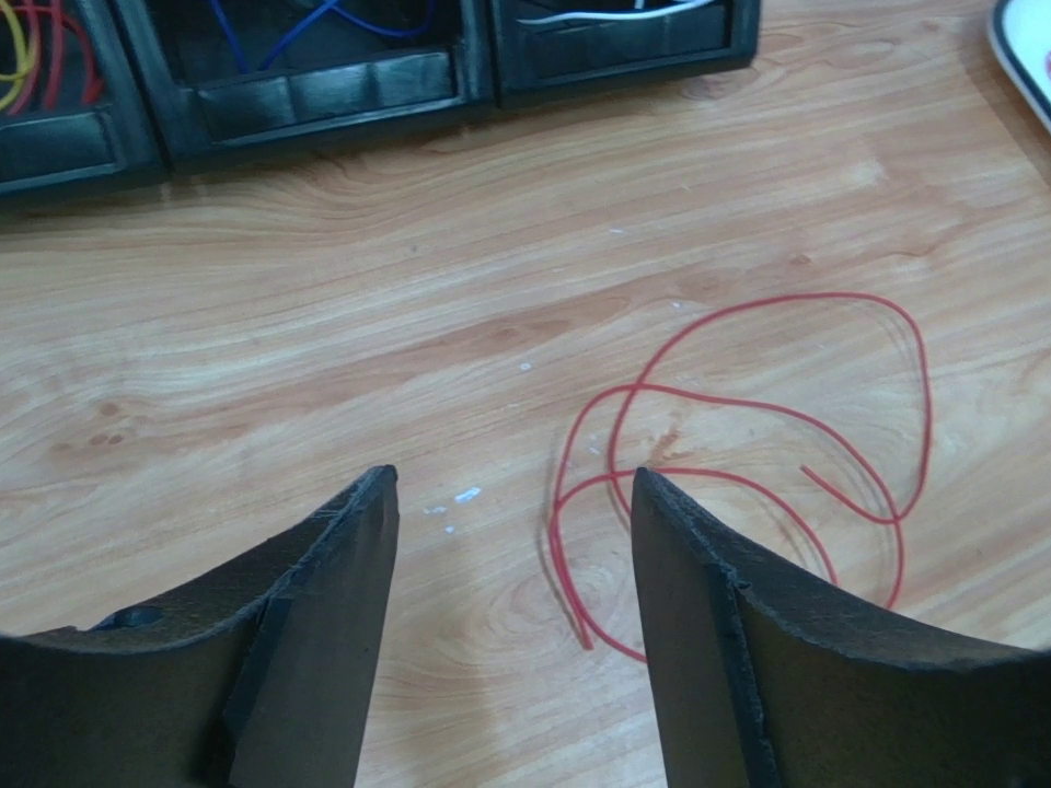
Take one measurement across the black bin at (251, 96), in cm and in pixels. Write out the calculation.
Real size ~ 11.9 cm
Edge pixels: (145, 86), (492, 86)
Size in pixels = 492 - 145 = 347 px
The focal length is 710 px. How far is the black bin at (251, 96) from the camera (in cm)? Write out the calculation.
Distance from the camera = focal length * real size / size in pixels = 710 * 11.9 / 347 = 24.3 cm
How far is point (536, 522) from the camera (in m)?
0.248
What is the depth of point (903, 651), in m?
0.060
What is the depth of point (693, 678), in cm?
9.8
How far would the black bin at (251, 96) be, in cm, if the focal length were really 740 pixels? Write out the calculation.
Distance from the camera = focal length * real size / size in pixels = 740 * 11.9 / 347 = 25.4 cm
